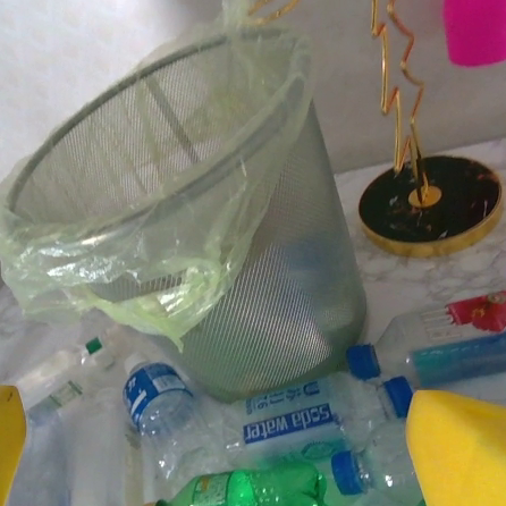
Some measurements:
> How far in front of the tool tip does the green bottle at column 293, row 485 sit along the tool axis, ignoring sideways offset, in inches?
That'd be 6.3 in.
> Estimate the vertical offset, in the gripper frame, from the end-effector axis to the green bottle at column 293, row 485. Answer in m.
It's 0.237 m down in the gripper's frame.
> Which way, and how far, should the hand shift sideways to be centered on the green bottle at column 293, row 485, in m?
Roughly 0.058 m right.
